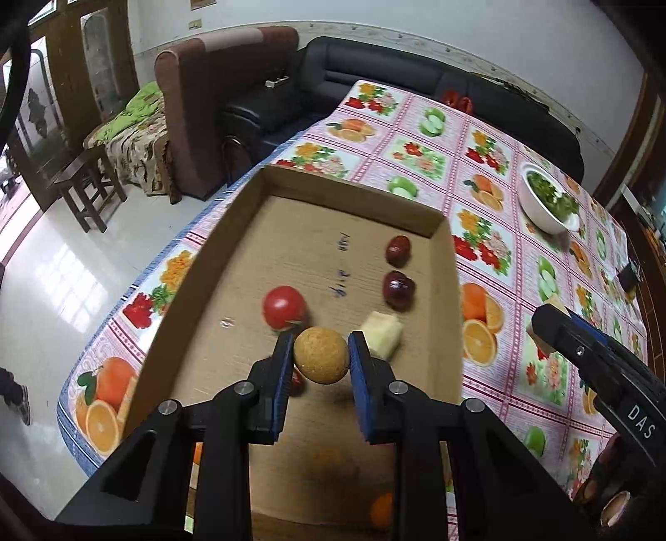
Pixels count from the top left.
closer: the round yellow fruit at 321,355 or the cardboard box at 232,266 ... the round yellow fruit
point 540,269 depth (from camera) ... 26.1 cm
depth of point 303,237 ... 24.6 cm
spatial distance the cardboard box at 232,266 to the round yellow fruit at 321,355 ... 14.3 cm
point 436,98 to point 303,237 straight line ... 132.0 cm
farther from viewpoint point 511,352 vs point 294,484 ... point 511,352
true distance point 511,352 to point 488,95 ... 142.2 cm
